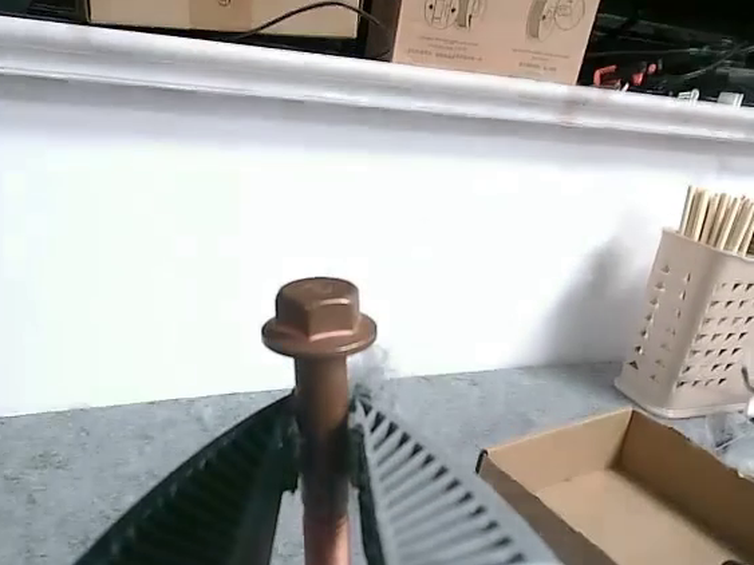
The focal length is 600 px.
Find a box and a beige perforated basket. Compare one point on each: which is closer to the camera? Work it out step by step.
Box: at (529, 39), depth ≈ 55.0 cm
Beige perforated basket: at (690, 344), depth ≈ 61.8 cm
Depths: 55.0 < 61.8
Closer: box
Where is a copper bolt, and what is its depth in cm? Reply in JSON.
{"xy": [318, 328], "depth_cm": 11.9}
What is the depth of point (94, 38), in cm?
41.6
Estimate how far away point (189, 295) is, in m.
0.543
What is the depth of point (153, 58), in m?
0.435
